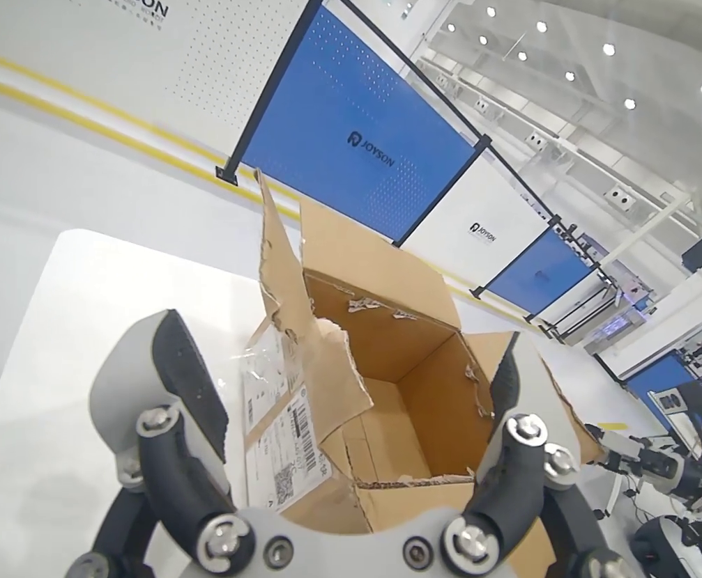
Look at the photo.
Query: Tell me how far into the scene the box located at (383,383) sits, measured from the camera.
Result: 57.3 cm
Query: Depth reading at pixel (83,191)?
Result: 132.3 cm
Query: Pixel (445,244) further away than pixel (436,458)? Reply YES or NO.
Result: YES
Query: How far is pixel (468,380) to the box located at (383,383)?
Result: 14.9 cm
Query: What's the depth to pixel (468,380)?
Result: 49.1 cm
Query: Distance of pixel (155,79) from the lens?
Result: 173.6 cm
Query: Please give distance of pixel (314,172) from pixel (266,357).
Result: 211.2 cm
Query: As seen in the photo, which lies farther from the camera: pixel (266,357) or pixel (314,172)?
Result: Pixel (314,172)
